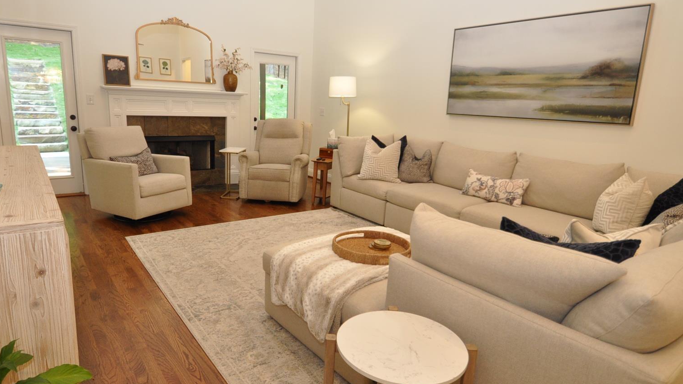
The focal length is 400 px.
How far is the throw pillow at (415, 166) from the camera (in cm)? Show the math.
Edges: (409, 145), (409, 183)
Physical span ≈ 44.7 cm
Apparent span = 183 − 145 = 38 px
Depth = focal length × physical span ÷ apparent span = 400 × 44.7 ÷ 38 = 470.5 cm
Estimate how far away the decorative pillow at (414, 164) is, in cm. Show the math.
Edges: (409, 145), (409, 183)
Physical span ≈ 44.7 cm
Apparent span = 183 − 145 = 38 px
Depth = focal length × physical span ÷ apparent span = 400 × 44.7 ÷ 38 = 470.5 cm
